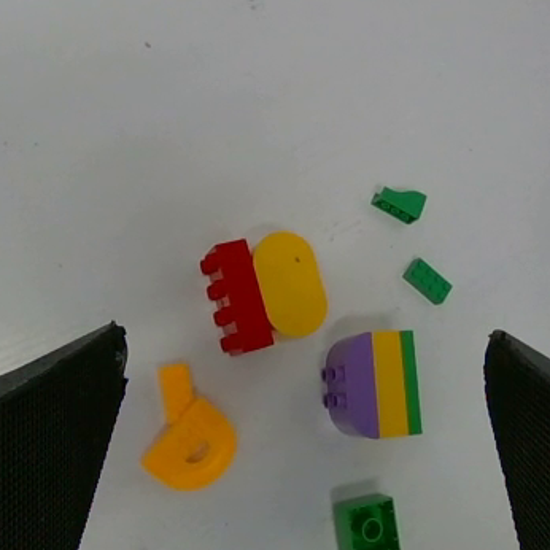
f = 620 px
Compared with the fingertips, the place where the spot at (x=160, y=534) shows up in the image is lower.
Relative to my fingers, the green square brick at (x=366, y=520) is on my right.
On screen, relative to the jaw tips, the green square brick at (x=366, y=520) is lower.
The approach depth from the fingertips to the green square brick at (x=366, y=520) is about 1.4 inches.
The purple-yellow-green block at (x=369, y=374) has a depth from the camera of 14.7 inches.
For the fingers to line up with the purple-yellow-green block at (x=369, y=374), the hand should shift 1.2 inches to the right.
